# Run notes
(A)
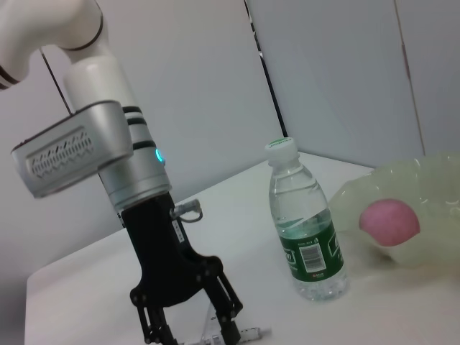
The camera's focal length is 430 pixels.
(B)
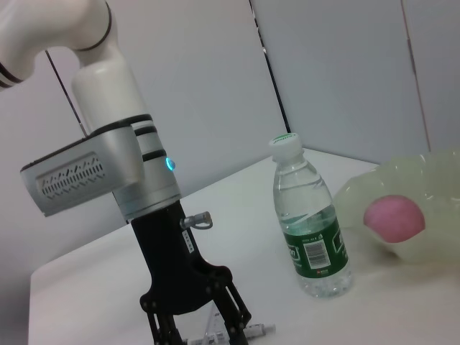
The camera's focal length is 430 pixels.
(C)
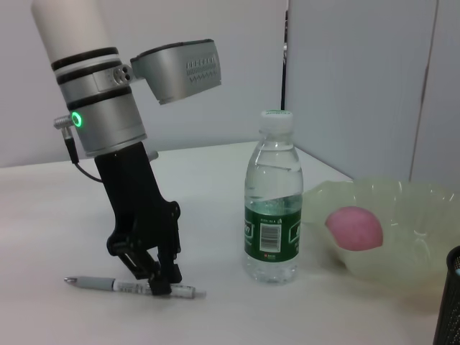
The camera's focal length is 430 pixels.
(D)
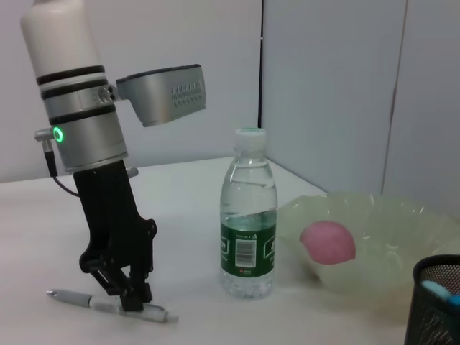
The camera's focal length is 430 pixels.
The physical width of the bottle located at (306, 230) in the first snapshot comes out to 5.8 cm.
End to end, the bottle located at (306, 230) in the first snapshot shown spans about 18.2 cm.
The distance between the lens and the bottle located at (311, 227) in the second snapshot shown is 44.1 cm.
